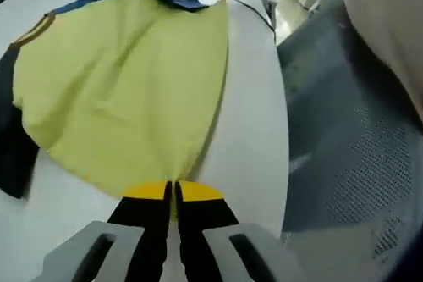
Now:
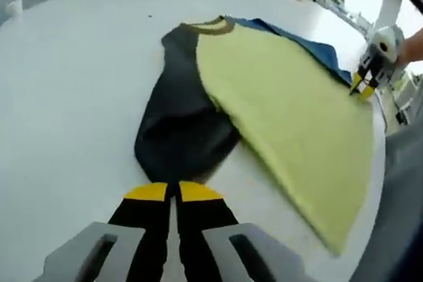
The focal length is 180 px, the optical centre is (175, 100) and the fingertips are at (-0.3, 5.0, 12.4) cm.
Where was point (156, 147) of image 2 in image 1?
[0, 166]
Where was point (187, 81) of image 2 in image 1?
[5, 98]
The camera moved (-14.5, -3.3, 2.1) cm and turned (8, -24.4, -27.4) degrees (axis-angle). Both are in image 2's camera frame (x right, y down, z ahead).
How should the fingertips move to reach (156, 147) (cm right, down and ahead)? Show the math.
Match in image 1: (0, 166)
Lens distortion: too large to triangulate
Estimated depth ≈ 15.2 cm
Right of the camera = (x − centre x) × depth ÷ focal length = (156 − 175) × 15.2 ÷ 180 = -1.6 cm
Down from the camera = (y − centre y) × depth ÷ focal length = (147 − 100) × 15.2 ÷ 180 = 4.0 cm
Offset = (right, down, depth) − fingertips = (-1.6, 4.0, 15.2) − (-0.3, 5.0, 12.4) = (-1.3, -1.0, 2.8) cm
If I closed now, would that point be between the fingertips? no
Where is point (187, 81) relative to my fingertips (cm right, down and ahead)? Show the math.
Match in image 1: (5, 98)
Lens distortion: too large to triangulate
Estimated depth ≈ 22.1 cm
Right of the camera = (x − centre x) × depth ÷ focal length = (187 − 175) × 22.1 ÷ 180 = 1.5 cm
Down from the camera = (y − centre y) × depth ÷ focal length = (81 − 100) × 22.1 ÷ 180 = -2.3 cm
Offset = (right, down, depth) − fingertips = (1.5, -2.3, 22.1) − (-0.3, 5.0, 12.4) = (1.8, -7.3, 9.7) cm
If I closed now, would that point be between the fingertips? no
